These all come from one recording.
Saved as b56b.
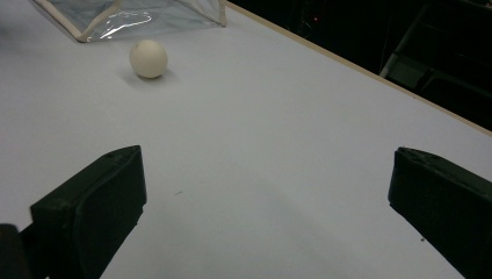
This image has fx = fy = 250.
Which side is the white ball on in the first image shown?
left
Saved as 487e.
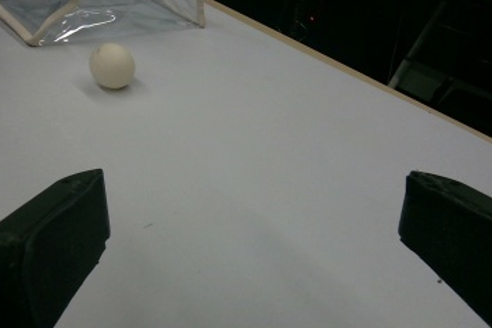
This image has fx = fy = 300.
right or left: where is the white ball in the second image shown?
left
